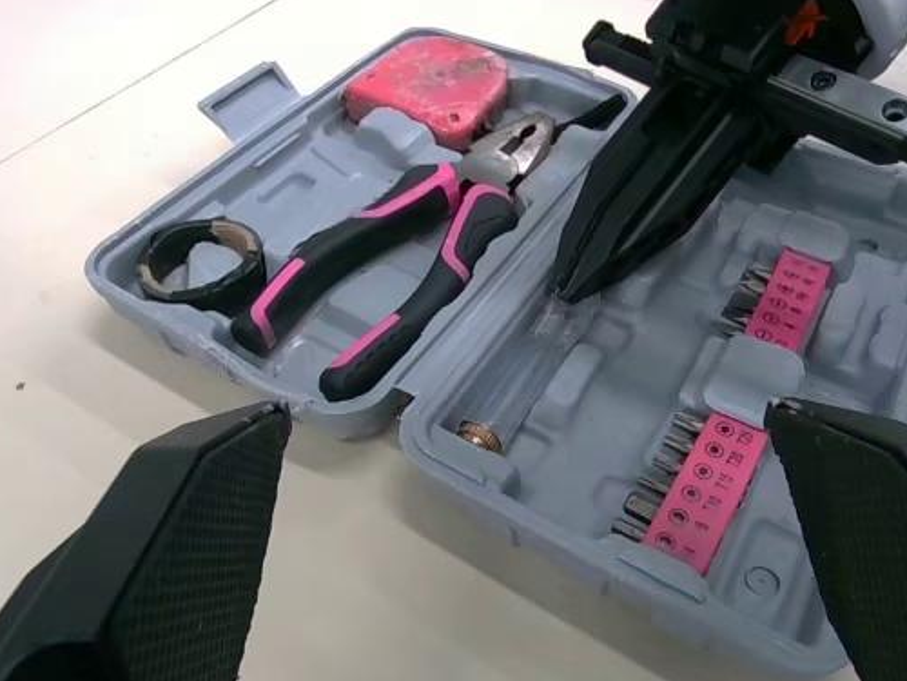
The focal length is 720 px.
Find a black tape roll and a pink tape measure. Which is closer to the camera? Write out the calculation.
Black tape roll: at (202, 258), depth: about 25.2 cm
Pink tape measure: at (432, 80), depth: about 31.0 cm
Depths: 25.2 < 31.0
Closer to the camera: black tape roll
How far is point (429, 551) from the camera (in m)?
0.190
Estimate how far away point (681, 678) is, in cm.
16.7
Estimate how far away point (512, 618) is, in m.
0.178
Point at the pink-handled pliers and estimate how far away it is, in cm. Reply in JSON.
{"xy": [336, 260], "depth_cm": 24.4}
